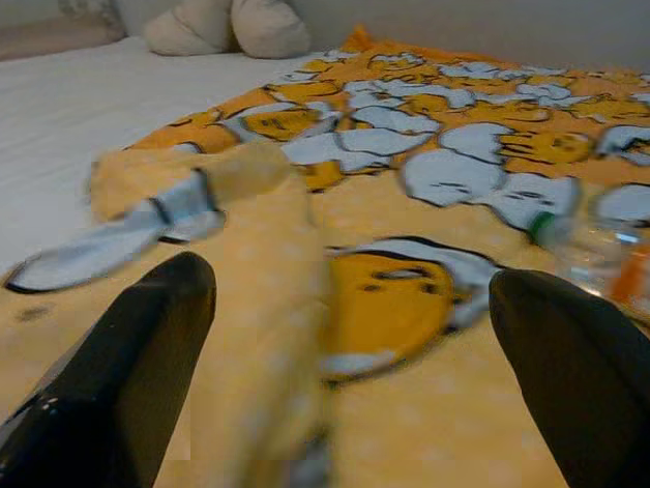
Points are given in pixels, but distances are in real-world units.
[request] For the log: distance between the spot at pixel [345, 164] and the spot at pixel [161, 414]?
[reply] Roughly 43.1 centimetres.
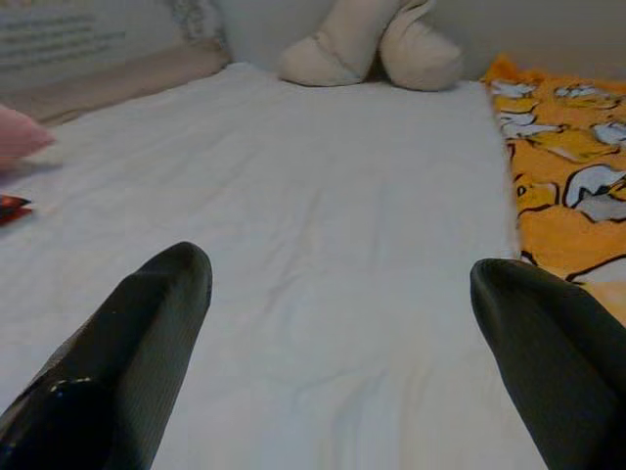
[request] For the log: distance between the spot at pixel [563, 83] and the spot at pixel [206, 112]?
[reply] Roughly 88.1 centimetres.
